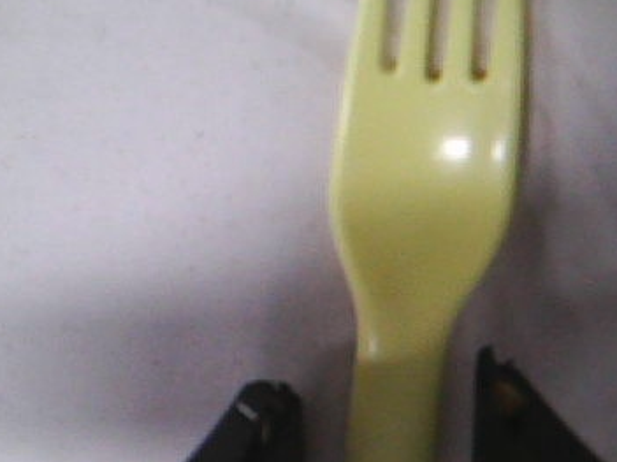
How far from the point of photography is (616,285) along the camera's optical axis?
0.118 metres

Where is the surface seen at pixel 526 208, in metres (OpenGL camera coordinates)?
(0.030, 0.003, -0.119)

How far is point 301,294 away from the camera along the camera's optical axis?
0.126 m

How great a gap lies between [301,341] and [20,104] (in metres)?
0.053

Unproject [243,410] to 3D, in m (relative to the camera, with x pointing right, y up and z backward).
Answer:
(-0.008, -0.021, -0.103)

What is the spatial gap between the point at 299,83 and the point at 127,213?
31 mm

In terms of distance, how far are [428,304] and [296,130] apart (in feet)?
0.101

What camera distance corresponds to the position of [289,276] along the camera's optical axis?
126 mm

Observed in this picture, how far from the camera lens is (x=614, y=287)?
0.119 meters

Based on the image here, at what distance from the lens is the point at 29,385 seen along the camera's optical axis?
134 mm

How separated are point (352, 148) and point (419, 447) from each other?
0.042 meters

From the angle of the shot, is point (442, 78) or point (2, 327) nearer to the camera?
point (442, 78)

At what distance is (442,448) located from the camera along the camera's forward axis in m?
0.123

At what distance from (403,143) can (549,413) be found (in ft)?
0.127

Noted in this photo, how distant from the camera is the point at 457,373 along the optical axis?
0.123m

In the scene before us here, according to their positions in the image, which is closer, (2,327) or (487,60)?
(487,60)

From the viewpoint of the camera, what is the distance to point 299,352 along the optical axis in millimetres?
128

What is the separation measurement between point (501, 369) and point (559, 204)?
25 millimetres

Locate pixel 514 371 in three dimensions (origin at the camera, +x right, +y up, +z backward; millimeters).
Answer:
(27, -18, -112)

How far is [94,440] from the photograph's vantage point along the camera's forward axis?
13.4 cm
